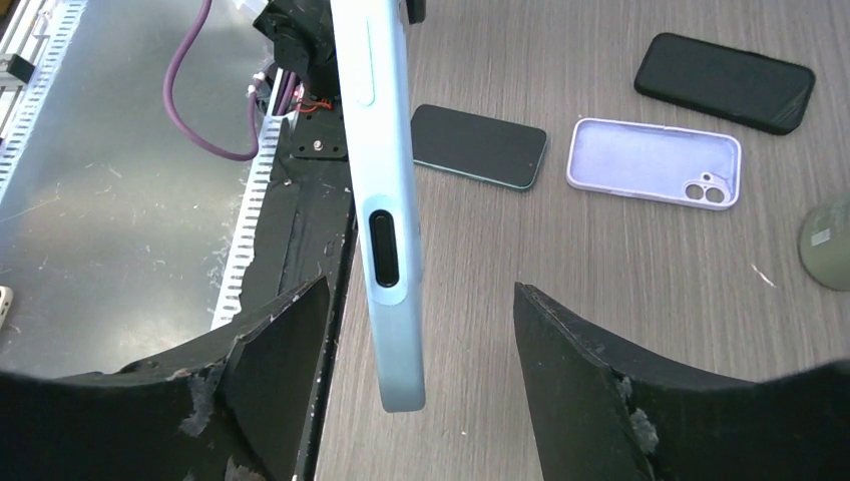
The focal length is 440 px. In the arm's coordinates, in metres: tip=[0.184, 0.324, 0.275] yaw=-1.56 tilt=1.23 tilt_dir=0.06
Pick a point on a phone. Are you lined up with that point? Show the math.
Phone: at (739, 85)
Spot straight below the gripper: (418, 290)
Gap right in the picture ~ 0.275 m
Gap up in the picture ~ 0.250 m
Picture right, in the arm's axes = (cos(yaw), sin(yaw)) = (cos(-1.56), sin(-1.56)) = (0.011, -1.000)
Picture up, in the arm's axes = (-sin(yaw), cos(yaw)) = (1.000, 0.011)
Move = gap right * picture right + gap up * picture up = 0.275 * (0.011, -1.000) + 0.250 * (1.000, 0.011) = (0.253, -0.272) m
New position = tip + move = (0.184, 0.324) + (0.253, -0.272) = (0.437, 0.052) m
Length of the move = sqrt(0.253**2 + (-0.272)**2) = 0.371 m
Lined up (within 0.02 m)? 0.371 >= 0.02, so no
